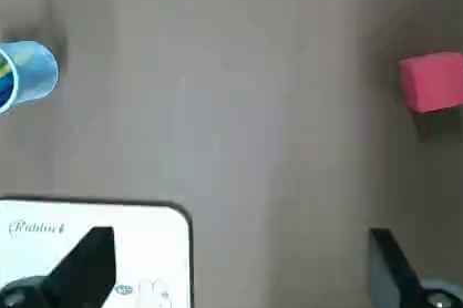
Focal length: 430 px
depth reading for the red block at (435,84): 0.514 m
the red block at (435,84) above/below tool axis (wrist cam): 0.018 m up
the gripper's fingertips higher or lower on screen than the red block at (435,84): lower
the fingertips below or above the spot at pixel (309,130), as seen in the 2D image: below
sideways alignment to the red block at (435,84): 0.205 m to the right
